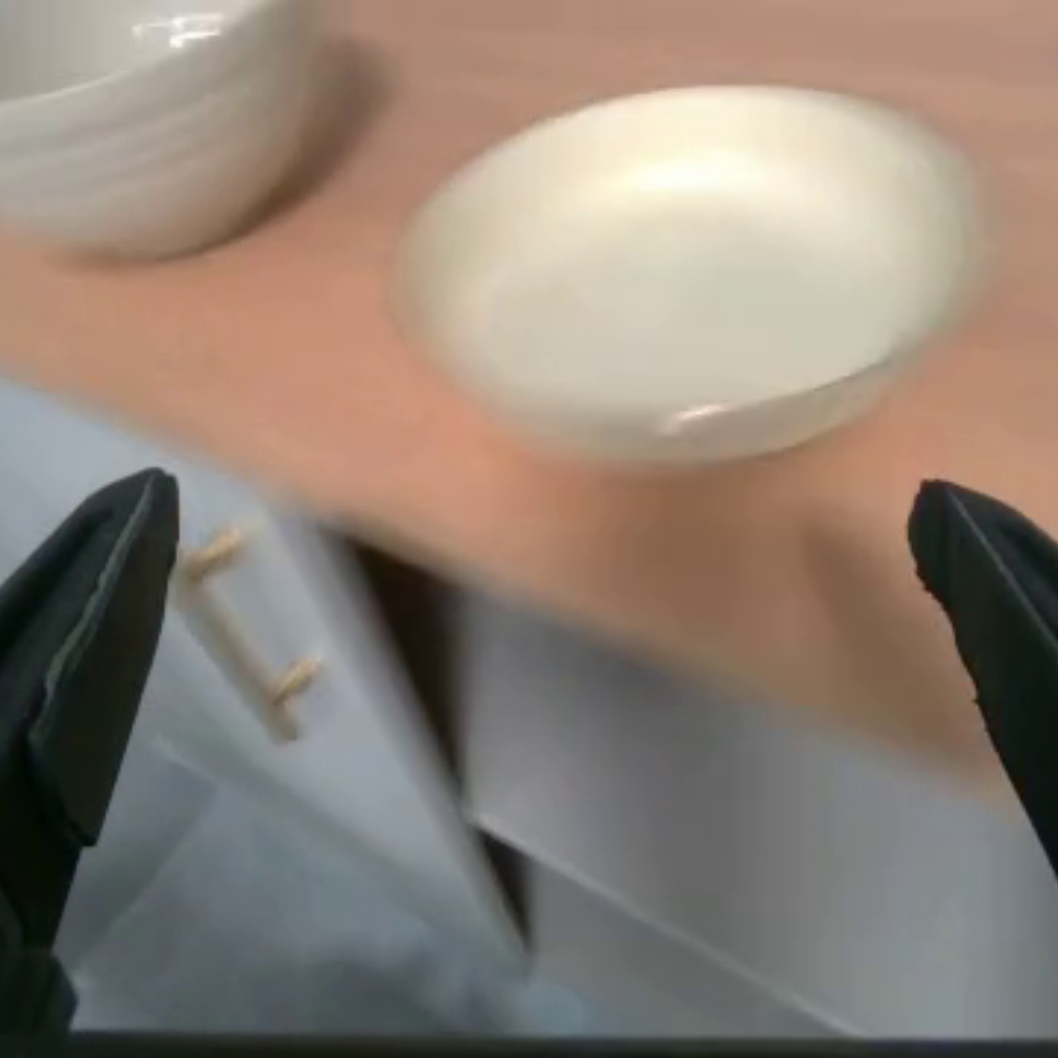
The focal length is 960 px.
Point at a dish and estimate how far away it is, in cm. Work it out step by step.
Location: (689, 265)
Edge pixels: (404, 274), (968, 274)
Apparent span = 968 − 404 = 564 px
Physical span ≈ 14.4 cm
Distance = focal length × physical span ÷ apparent span = 960 × 14.4 ÷ 564 = 24.5 cm
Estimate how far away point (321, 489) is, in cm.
23.3
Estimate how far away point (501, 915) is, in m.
0.673
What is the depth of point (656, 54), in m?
0.383
